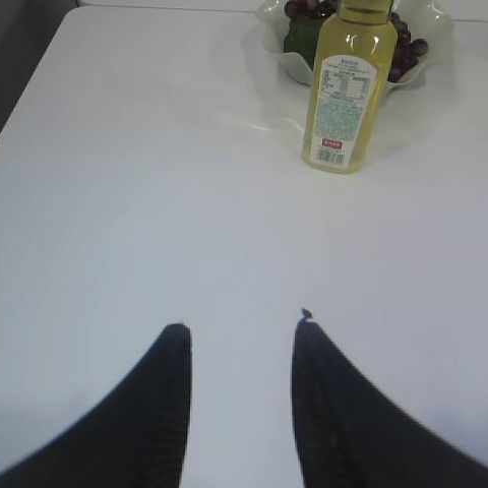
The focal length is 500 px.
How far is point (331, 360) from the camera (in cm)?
9.8
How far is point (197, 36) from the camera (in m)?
0.642
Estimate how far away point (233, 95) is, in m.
0.566
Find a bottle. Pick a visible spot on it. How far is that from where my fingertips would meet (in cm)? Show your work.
Where the fingertips would meet: pixel (241, 358), depth ≈ 12.0 cm
Bottle: pixel (357, 41), depth ≈ 38.4 cm
Forward = object depth - fingertip depth = 38.4 - 12.0 = 26.4 cm
Right of the fingertips ≈ 9.3 cm
Down from the fingertips ≈ -17.3 cm
Total distance = √(forward² + right² + down²) = √(26.4² + 9.3² + (-17.3)²) = 32.9 cm
